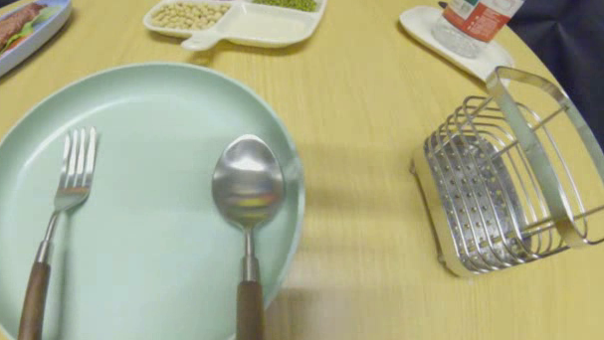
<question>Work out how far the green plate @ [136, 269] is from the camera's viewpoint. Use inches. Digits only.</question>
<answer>6</answer>
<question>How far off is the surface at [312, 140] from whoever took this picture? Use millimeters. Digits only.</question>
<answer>211</answer>
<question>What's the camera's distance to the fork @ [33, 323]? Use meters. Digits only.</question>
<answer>0.09</answer>
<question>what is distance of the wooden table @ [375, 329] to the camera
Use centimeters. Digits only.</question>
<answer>15</answer>
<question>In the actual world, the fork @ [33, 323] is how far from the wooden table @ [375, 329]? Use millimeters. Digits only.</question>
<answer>177</answer>
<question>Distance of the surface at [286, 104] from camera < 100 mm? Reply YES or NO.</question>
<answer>NO</answer>
